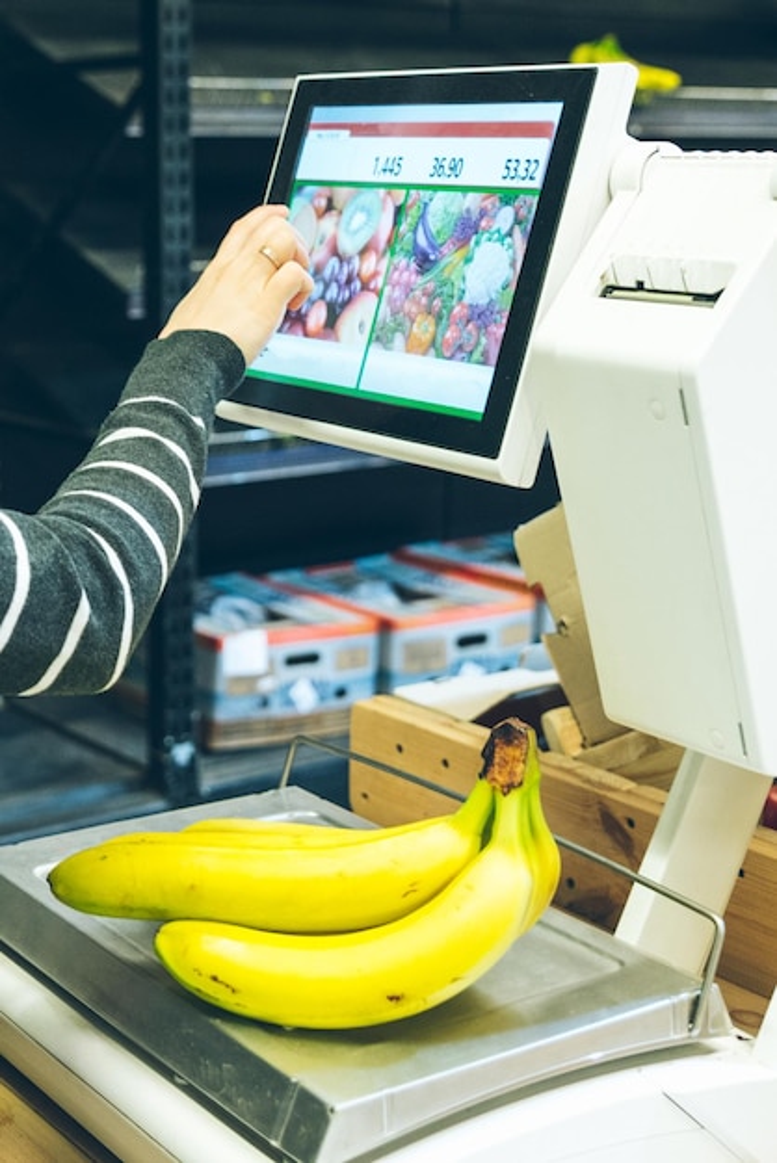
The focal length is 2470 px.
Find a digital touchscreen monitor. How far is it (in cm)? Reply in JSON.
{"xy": [432, 255], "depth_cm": 124.1}
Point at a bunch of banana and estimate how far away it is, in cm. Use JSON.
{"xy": [344, 894], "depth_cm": 111.7}
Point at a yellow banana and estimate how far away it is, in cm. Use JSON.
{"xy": [276, 875], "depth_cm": 112.3}
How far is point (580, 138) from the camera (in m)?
1.165
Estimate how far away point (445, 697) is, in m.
1.518
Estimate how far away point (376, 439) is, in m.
1.258
